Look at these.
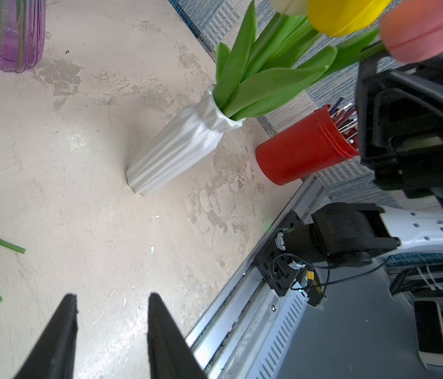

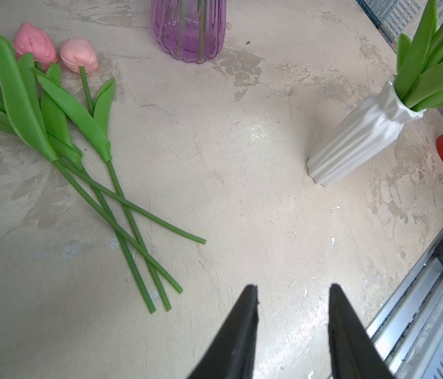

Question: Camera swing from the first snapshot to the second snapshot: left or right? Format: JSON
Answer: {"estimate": "left"}

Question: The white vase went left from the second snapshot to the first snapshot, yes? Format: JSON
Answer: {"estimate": "yes"}

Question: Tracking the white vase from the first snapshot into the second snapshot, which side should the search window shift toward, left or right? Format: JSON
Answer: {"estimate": "right"}

